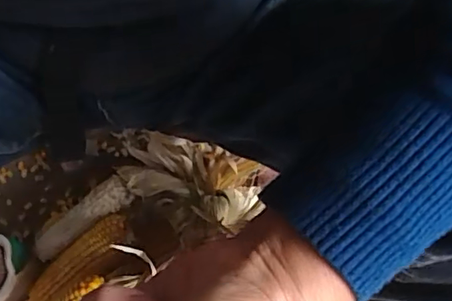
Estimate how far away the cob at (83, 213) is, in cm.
61.1
